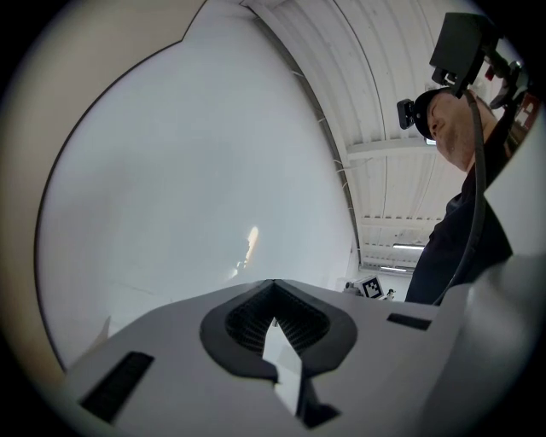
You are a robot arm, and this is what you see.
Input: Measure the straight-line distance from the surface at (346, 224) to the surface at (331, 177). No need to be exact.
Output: About 130 cm apart.
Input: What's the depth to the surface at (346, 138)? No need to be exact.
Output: 144 cm, roughly.
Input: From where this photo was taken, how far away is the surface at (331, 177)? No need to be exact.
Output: The depth is 154 cm.
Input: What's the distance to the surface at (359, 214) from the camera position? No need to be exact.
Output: It's roughly 255 cm from the lens.
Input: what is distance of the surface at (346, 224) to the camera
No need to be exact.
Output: Looks like 239 cm.
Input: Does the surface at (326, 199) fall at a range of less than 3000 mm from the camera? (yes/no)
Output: Yes.
